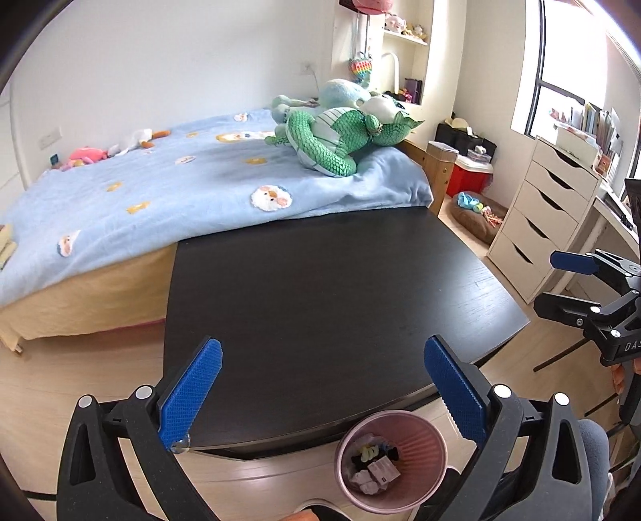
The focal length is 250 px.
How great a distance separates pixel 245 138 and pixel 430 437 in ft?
3.852

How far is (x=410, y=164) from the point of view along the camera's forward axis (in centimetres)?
57.6

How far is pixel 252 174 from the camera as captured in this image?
598 millimetres

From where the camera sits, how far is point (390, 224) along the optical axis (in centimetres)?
51.2

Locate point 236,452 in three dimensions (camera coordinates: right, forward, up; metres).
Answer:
(-0.178, 0.382, -0.371)

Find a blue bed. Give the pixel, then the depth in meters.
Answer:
[160, 192], 0.516 meters

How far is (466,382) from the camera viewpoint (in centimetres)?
7.3

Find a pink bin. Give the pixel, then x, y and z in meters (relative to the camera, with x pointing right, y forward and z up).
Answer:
[420,437], at (0.201, 0.396, -0.341)

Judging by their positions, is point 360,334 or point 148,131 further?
point 148,131

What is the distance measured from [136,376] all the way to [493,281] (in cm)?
98.9

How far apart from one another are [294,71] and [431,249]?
137.8 centimetres

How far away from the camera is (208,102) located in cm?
106.9

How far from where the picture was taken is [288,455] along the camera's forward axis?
18.98 inches

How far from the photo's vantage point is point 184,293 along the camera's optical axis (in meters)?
0.343

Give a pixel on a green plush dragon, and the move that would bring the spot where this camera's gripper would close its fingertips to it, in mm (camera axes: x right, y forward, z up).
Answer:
[332, 136], offset (22, 405, 364)

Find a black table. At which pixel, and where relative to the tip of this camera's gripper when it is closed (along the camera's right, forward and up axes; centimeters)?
(320, 288), offset (-0.4, 24.2, 1.0)

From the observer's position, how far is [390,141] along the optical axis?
1.992ft

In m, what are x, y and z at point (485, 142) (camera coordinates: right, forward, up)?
(1.132, 1.271, 0.904)

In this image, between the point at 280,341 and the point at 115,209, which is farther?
the point at 115,209

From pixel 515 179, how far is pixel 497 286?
1439 mm

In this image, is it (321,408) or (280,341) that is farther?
(280,341)
